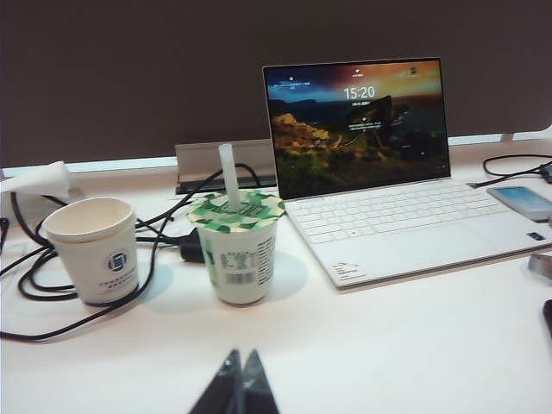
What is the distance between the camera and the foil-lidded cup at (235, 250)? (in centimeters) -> Approximately 34.5 centimeters.
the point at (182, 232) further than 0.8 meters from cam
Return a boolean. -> False
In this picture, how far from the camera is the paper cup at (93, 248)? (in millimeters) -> Approximately 342 millimeters.
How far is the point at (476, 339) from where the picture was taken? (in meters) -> Approximately 0.344 meters.
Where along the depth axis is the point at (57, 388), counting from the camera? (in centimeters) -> Approximately 30.6 centimeters.
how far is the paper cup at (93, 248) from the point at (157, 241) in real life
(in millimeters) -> Approximately 141 millimeters.
